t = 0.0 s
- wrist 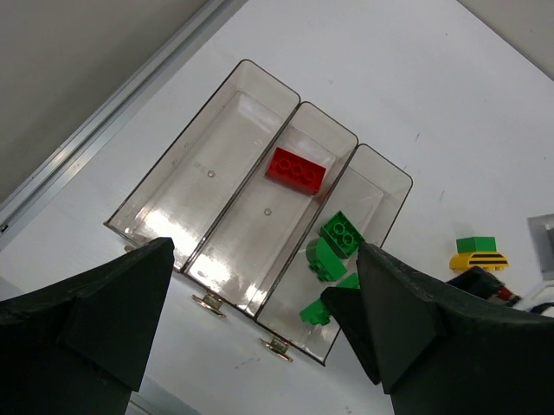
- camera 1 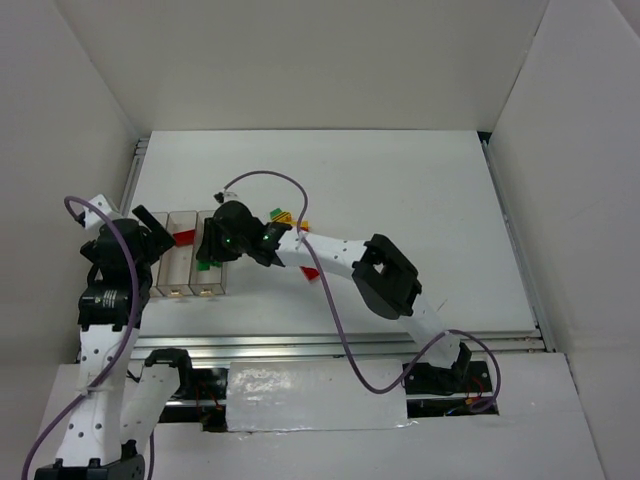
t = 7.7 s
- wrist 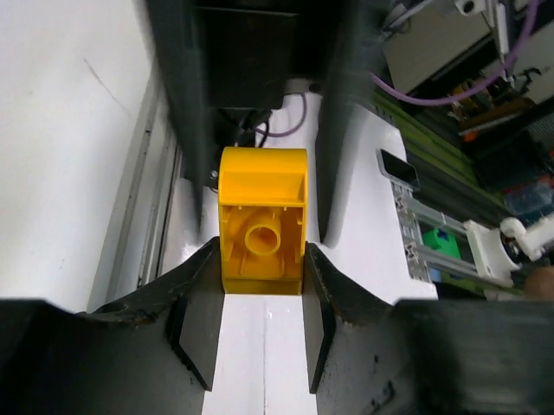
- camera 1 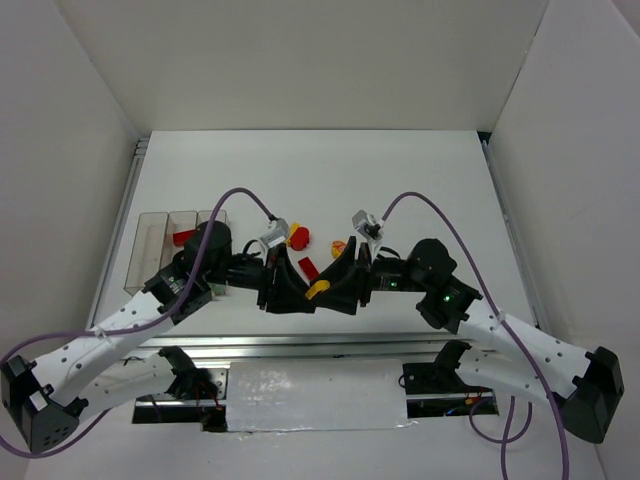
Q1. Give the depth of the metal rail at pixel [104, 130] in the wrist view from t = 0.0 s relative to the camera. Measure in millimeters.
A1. around 379 mm

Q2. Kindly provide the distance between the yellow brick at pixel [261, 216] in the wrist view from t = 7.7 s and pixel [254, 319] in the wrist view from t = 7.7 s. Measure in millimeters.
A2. around 354 mm

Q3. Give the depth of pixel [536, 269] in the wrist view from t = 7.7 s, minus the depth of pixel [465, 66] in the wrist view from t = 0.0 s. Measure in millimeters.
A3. 362 mm

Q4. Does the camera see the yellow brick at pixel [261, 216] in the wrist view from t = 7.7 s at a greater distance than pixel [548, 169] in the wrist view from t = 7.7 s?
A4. no

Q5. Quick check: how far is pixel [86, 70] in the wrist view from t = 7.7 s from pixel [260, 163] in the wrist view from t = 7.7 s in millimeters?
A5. around 448 mm

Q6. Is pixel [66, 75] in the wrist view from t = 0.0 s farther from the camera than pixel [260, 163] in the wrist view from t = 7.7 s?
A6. yes

